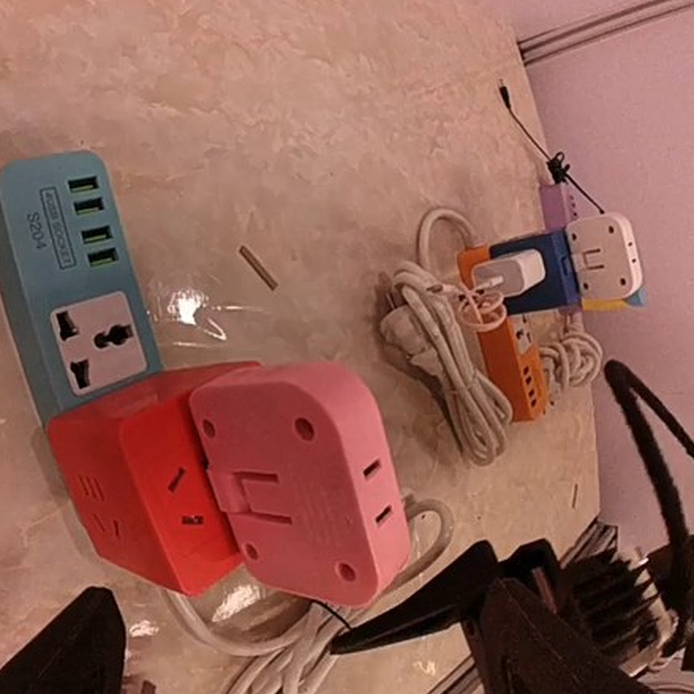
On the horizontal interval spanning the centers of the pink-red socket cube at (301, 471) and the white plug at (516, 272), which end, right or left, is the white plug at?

right

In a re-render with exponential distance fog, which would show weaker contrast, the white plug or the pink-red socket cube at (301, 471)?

the white plug

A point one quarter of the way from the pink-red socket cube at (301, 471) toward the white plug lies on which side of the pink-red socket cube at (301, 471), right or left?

right

